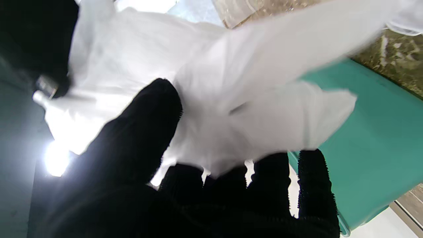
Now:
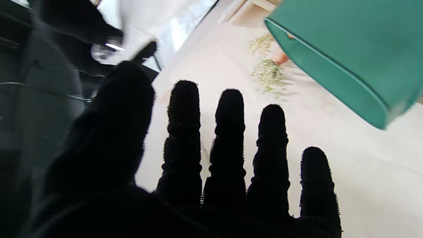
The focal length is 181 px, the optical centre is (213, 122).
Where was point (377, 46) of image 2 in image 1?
[344, 160]
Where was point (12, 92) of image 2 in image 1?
out of view
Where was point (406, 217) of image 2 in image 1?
out of view
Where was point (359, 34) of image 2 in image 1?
[328, 140]
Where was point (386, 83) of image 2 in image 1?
[349, 203]
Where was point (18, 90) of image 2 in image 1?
out of view
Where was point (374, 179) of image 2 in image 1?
out of view
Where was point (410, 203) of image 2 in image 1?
out of view
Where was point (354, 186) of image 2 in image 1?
out of view
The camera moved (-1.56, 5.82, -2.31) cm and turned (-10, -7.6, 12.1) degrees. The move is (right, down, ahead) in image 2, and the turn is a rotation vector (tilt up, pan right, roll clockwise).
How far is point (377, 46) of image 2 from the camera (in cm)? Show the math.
Same point in image 1: (344, 160)
Lens distortion: small
Without the rotation = (344, 160) rotated by (10, 7.6, -12.1) degrees = (386, 97)
Disparity in y = 97 - 46 = 51 px
Pixels from centre = 97 - 122 = -25 px
Depth = (focal length · move down - pixels from centre · move ahead) / disparity = (181 · 5.82 - (-25) · (-2.31)) / 51 = (1053.42 - 57.75) / 51 = 995.67 / 51 = 19.5 cm
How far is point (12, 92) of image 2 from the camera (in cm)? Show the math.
Same point in image 1: out of view, so can't triangulate
Depth by eye ≈ 226.8 cm
